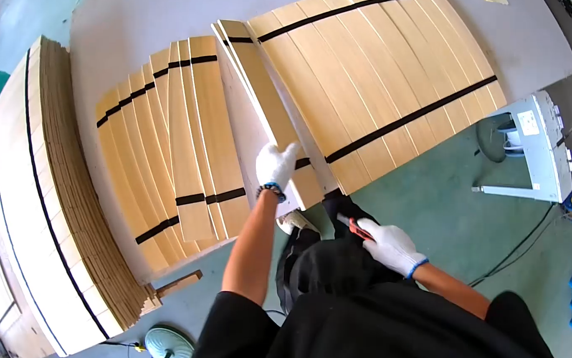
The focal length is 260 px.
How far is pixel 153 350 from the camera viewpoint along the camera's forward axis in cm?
132.5

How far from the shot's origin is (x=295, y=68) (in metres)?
0.60

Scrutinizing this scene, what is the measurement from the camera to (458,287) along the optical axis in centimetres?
33.9

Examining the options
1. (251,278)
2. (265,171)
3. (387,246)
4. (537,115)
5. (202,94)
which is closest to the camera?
(251,278)

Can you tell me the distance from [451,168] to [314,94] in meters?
1.25

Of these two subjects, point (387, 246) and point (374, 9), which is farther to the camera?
point (374, 9)

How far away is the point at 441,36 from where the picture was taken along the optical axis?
0.61m

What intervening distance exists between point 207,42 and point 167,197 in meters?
0.42

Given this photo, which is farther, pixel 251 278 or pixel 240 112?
pixel 240 112

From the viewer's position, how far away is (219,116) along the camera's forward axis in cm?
59.9

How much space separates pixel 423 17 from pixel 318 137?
54.3cm

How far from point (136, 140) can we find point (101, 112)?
0.623 ft

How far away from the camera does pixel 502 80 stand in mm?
652

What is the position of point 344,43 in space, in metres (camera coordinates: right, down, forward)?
(0.144, -0.364, 0.604)

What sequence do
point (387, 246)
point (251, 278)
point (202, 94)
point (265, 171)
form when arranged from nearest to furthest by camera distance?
point (251, 278) → point (387, 246) → point (265, 171) → point (202, 94)

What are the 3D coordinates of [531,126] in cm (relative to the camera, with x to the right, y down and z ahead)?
(111.3, -28.6, 75.6)

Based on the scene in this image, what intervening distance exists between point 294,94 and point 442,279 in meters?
0.52

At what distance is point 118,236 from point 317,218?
3.389ft

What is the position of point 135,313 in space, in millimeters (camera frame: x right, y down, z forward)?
(-446, 364, 566)

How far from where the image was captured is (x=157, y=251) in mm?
601

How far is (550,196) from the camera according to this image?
29.21 inches

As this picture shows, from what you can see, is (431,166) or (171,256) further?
(431,166)

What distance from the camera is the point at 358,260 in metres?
0.46
